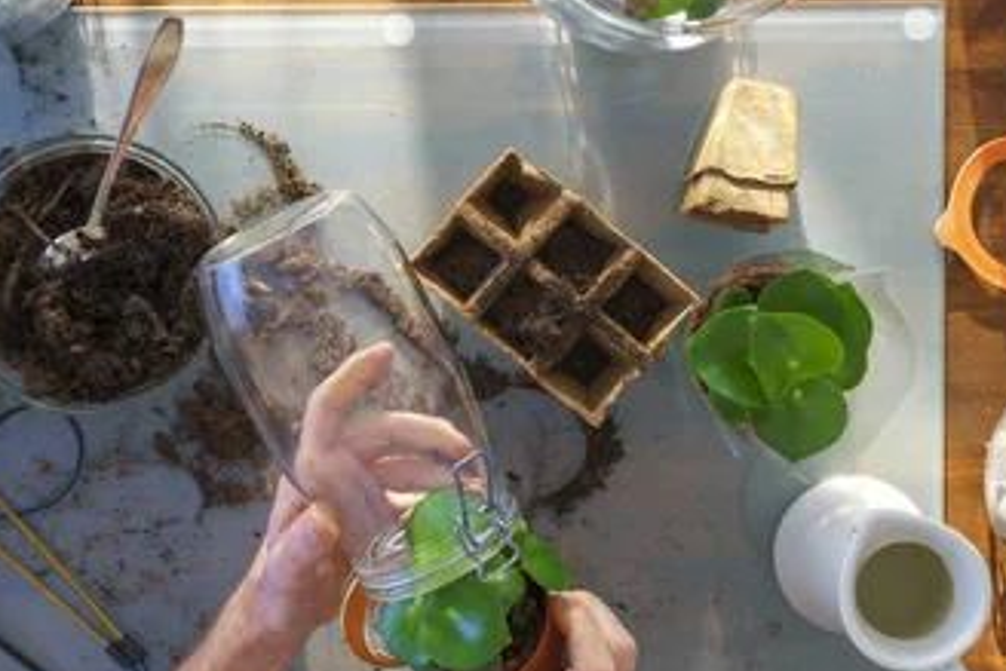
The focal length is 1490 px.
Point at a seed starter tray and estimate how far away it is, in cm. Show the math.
Location: (556, 274)
Edge pixels: (455, 203), (648, 366)
Span in pixels = √((648 − 455)² + (366 − 203)²) = 253 px
Actual span ≈ 14.0 cm
Depth = focal length × actual span / span in pixels = 1490 × 14.0 / 253 = 82.5 cm
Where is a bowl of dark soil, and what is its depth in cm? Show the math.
Location: (87, 295)
Edge pixels: (10, 390), (154, 151)
Span in pixels = √((154 − 10)² + (390 − 151)²) = 279 px
Actual span ≈ 15.7 cm
Depth = focal length × actual span / span in pixels = 1490 × 15.7 / 279 = 83.8 cm
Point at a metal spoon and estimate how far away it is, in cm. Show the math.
Location: (121, 145)
Edge pixels: (59, 268), (179, 19)
Span in pixels = √((179 − 59)² + (268 − 19)²) = 276 px
Actual span ≈ 15.4 cm
Depth = focal length × actual span / span in pixels = 1490 × 15.4 / 276 = 83.1 cm
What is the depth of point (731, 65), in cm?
89.3
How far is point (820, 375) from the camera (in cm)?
77.7
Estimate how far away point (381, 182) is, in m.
0.895
